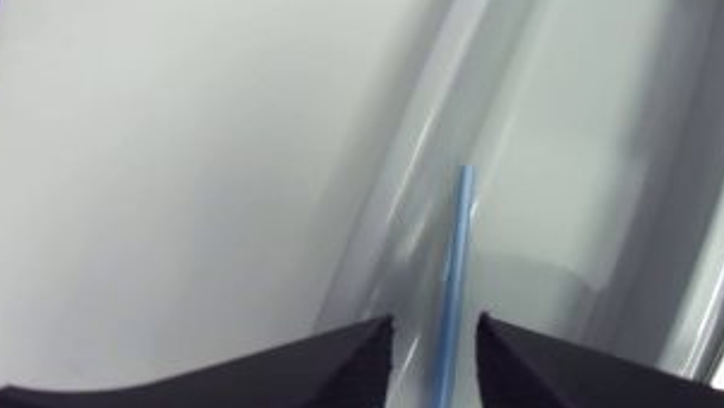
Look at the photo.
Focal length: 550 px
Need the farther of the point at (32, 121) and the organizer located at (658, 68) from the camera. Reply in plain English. The point at (32, 121) is the farther one.
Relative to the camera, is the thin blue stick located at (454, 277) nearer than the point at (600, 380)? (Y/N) N
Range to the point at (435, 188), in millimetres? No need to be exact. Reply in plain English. 158 mm or so.
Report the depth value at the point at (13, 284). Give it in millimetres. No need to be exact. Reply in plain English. Close to 233 mm.
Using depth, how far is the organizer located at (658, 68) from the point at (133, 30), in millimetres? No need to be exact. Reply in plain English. They're about 228 mm apart.
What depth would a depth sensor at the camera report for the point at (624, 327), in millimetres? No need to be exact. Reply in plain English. 149 mm or so.
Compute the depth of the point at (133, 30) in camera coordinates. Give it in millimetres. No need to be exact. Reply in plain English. 235 mm or so.
